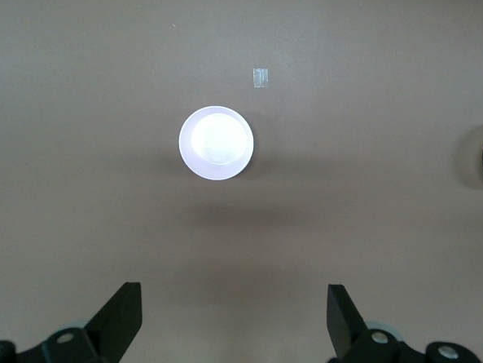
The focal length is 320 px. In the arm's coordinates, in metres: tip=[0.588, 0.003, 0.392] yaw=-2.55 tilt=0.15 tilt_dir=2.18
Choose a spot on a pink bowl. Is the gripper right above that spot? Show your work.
Pink bowl: at (217, 143)
Where the gripper would land: (249, 152)
Error right in the picture ~ -0.055 m
Error up in the picture ~ 0.017 m
Picture right, in the arm's axes = (cos(yaw), sin(yaw)) = (cos(-2.55), sin(-2.55)) = (-0.830, -0.558)
Picture up, in the arm's axes = (-sin(yaw), cos(yaw)) = (0.558, -0.830)
Move = error right * picture right + error up * picture up = -0.055 * (-0.830, -0.558) + 0.017 * (0.558, -0.830) = (0.055, 0.017) m
Target = tip + move = (0.588, 0.003) + (0.055, 0.017) = (0.643, 0.020) m
Length of the move = sqrt(0.055**2 + 0.017**2) = 0.058 m
Lined up (within 0.02 m)? 0.058 >= 0.02, so no
